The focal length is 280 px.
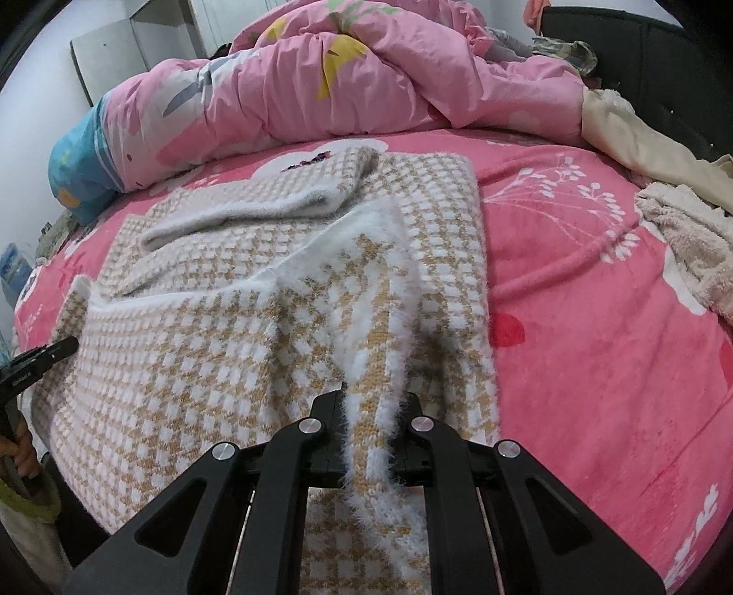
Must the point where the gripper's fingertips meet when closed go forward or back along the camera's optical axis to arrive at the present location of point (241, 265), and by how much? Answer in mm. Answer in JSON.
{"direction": "forward", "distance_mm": 54}

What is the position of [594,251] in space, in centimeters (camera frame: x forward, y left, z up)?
(18.0, -19.9, 4.5)

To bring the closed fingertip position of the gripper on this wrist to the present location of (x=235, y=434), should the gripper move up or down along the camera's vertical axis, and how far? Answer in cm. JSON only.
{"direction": "down", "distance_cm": 2.9}

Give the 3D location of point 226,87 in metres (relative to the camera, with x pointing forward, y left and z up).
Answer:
(0.325, 0.228, 0.358)

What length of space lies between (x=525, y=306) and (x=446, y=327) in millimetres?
78

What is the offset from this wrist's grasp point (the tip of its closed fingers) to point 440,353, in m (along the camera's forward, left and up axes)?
(0.008, -0.037, 0.012)

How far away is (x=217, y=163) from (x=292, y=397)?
51.4 cm

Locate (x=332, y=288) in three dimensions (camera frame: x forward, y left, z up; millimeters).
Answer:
(143, 16, 8)

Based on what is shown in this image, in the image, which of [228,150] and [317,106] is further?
[228,150]

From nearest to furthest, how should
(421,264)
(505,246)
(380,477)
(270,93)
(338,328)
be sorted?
(380,477)
(338,328)
(421,264)
(505,246)
(270,93)

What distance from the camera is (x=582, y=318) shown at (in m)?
0.153

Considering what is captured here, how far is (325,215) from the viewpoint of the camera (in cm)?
20.7

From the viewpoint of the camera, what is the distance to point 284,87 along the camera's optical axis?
0.335 m

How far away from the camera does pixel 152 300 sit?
0.567 feet

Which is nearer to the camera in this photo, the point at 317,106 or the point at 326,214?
the point at 326,214

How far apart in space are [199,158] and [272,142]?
161mm

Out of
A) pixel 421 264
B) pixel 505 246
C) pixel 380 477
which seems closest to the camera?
pixel 380 477

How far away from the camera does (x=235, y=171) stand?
1.323 ft

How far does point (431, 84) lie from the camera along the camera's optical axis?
30.5 cm

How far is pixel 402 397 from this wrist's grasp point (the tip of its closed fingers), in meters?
0.040

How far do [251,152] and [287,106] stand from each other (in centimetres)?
12.1

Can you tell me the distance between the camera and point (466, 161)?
0.723 ft

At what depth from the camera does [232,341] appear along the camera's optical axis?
14.6cm

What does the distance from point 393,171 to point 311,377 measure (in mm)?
185

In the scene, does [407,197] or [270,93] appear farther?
[270,93]

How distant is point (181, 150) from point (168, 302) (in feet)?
1.425

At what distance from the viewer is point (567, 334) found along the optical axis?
14.9 cm
